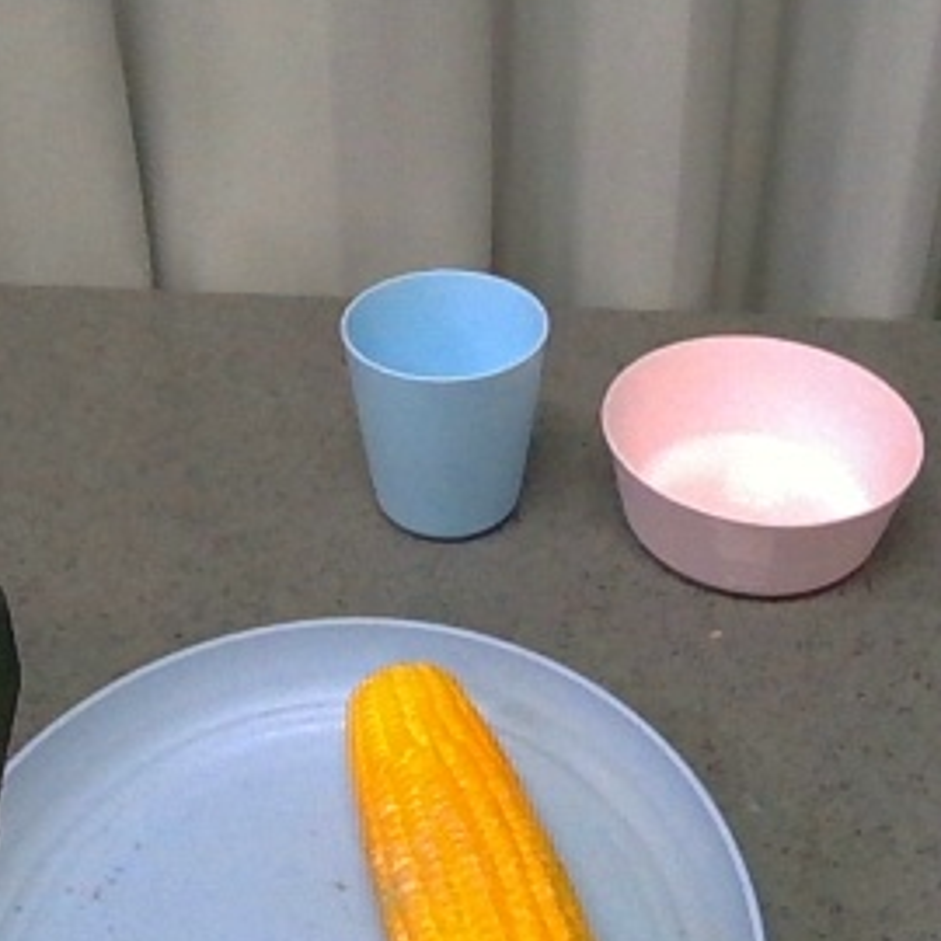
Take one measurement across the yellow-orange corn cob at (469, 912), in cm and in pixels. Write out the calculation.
True size ≈ 4.7 cm
Edges: (387, 936), (568, 884)
Apparent size = √((568 − 387)² + (936 − 884)²) = 188 px
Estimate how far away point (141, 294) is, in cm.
71.2
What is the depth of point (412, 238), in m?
0.69
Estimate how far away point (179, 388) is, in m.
0.64
